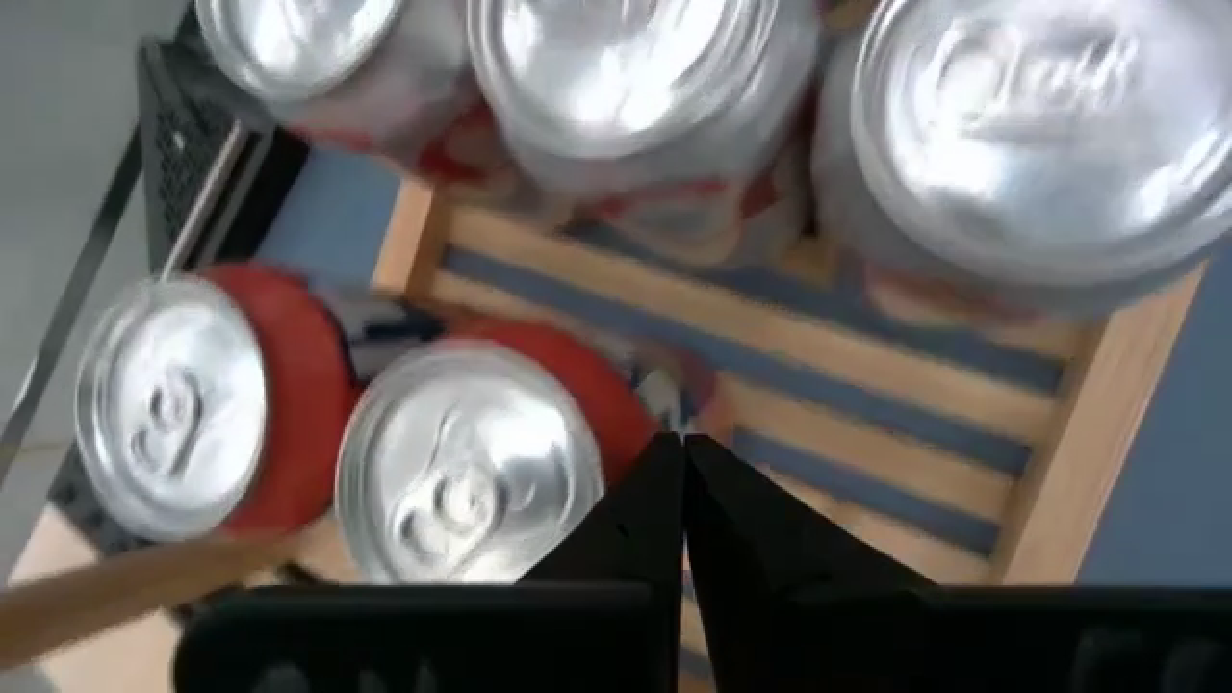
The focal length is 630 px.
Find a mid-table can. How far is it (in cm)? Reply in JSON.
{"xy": [237, 353], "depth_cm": 13.0}
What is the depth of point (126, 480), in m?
0.14
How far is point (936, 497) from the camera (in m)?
0.21
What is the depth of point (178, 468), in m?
0.13
